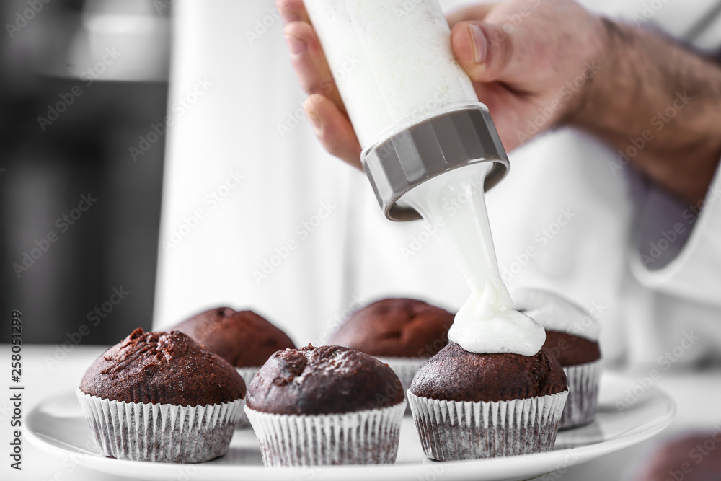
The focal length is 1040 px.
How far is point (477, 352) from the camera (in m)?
0.437
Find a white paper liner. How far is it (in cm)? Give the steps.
Pixel: (161, 428)
Edge pixels: (89, 422), (231, 433)
Size in pixels = sqrt((231 - 89)^2 + (433 - 422)^2) = 142 px
Actual size ≈ 6.1 cm
Depth = focal length * actual size / size in pixels = 1040 * 6.1 / 142 = 44.7 cm
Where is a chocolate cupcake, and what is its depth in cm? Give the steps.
Pixel: (162, 399)
Edge pixels: (77, 391), (241, 408)
Size in pixels = sqrt((241 - 77)^2 + (408 - 391)^2) = 165 px
Actual size ≈ 7.0 cm
Depth = focal length * actual size / size in pixels = 1040 * 7.0 / 165 = 44.1 cm
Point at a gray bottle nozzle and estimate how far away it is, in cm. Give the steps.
Pixel: (432, 155)
Edge pixels: (371, 181), (494, 128)
Size in pixels = sqrt((494 - 371)^2 + (181 - 128)^2) = 134 px
Actual size ≈ 5.3 cm
Depth = focal length * actual size / size in pixels = 1040 * 5.3 / 134 = 41.1 cm
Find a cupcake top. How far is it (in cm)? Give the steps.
Pixel: (162, 373)
Edge pixels: (89, 368), (241, 378)
Size in pixels = sqrt((241 - 89)^2 + (378 - 368)^2) = 152 px
Actual size ≈ 6.6 cm
Depth = focal length * actual size / size in pixels = 1040 * 6.6 / 152 = 45.2 cm
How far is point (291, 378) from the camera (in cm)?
41.8
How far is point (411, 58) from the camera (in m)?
0.423
